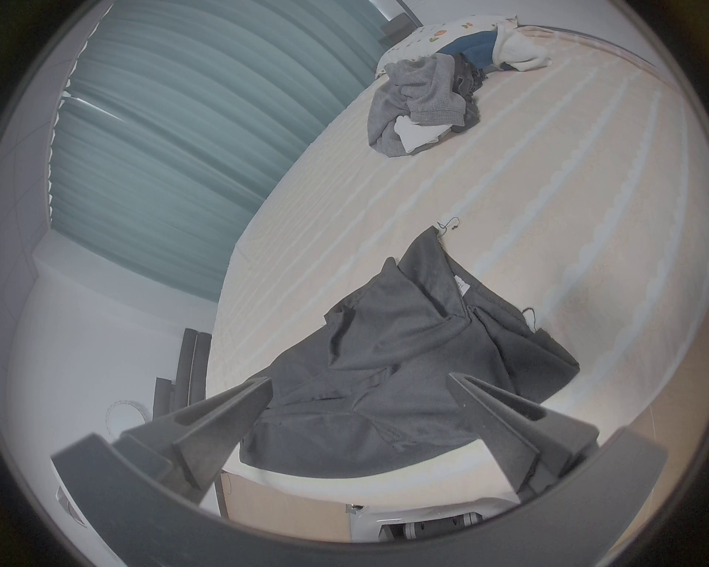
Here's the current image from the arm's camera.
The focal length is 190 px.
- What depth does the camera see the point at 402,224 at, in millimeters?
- 271 mm
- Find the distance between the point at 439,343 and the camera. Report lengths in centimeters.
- 16.9 cm
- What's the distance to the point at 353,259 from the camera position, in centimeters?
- 31.9 cm
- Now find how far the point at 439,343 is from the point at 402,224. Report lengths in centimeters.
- 17.8 cm
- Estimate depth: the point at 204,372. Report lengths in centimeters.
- 169.7 cm
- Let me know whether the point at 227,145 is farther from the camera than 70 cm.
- yes
